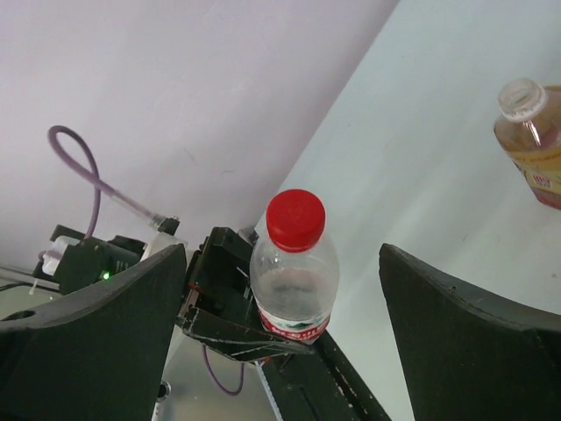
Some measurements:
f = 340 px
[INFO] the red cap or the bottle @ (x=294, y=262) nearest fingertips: The red cap
